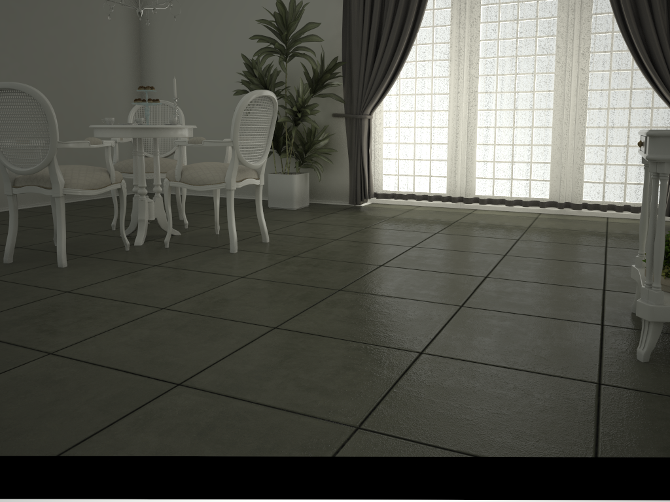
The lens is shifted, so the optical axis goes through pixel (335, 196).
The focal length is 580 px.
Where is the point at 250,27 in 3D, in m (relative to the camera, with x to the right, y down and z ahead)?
(-0.94, -1.90, 6.47)

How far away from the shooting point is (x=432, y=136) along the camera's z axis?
5602 millimetres

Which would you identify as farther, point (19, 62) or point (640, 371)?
point (19, 62)

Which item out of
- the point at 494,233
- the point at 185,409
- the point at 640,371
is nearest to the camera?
the point at 185,409

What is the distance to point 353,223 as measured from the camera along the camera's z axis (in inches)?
195

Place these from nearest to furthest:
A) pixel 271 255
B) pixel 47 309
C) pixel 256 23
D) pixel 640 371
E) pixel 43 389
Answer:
1. pixel 43 389
2. pixel 640 371
3. pixel 47 309
4. pixel 271 255
5. pixel 256 23

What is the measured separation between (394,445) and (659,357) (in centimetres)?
115

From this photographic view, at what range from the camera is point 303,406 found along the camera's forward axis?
66.3 inches

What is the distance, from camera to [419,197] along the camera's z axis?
18.8 feet

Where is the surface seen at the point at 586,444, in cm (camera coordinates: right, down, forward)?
(65, 64, 148)

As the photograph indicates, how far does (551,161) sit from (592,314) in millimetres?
2944

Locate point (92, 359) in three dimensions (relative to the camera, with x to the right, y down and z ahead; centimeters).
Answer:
(-85, 57, 202)

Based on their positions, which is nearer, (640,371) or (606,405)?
(606,405)

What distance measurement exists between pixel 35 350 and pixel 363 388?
122cm

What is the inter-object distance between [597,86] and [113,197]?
417 cm

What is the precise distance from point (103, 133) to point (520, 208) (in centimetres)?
384

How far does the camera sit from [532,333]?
90.1 inches

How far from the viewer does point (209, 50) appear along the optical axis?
266 inches

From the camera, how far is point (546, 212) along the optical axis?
555 cm

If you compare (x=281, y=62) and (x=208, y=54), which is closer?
(x=281, y=62)

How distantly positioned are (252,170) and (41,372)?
7.40 ft

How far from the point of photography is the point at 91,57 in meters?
6.54

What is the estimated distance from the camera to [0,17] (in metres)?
5.55
